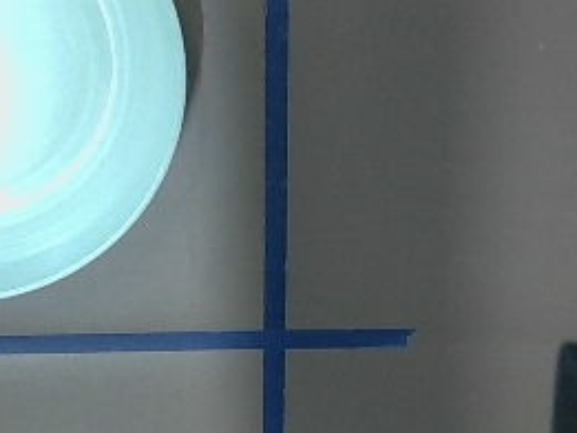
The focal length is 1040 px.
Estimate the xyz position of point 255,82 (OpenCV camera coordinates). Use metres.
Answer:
(-0.014, -0.055, 0.425)

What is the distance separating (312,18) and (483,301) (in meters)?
0.153

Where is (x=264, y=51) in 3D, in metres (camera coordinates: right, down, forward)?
(-0.010, -0.067, 0.420)

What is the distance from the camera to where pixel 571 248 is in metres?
0.471

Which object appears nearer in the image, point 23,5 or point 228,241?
point 23,5

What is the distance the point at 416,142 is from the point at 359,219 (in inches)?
1.66

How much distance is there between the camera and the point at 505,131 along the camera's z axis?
1.458 ft

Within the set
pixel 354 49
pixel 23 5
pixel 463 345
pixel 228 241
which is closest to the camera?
pixel 23 5

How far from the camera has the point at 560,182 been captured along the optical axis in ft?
1.498

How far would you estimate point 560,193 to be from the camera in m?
0.459

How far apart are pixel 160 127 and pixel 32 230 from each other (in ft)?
0.243

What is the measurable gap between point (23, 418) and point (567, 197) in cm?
26.5

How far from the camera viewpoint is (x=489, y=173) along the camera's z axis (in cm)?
45.2

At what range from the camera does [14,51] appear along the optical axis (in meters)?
0.404

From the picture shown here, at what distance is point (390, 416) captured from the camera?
50.1 cm

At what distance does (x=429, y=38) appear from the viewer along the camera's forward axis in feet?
1.391

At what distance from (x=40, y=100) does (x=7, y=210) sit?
5.1cm

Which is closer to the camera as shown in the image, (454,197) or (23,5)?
(23,5)

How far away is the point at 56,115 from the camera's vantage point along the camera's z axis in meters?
0.416

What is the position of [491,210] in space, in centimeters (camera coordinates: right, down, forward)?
(8.7, -0.3, 46.0)

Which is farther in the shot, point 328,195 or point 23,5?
point 328,195

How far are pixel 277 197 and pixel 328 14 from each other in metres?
0.083

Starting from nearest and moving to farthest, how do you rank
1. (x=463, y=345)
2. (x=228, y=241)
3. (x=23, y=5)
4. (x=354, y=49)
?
(x=23, y=5) → (x=354, y=49) → (x=228, y=241) → (x=463, y=345)
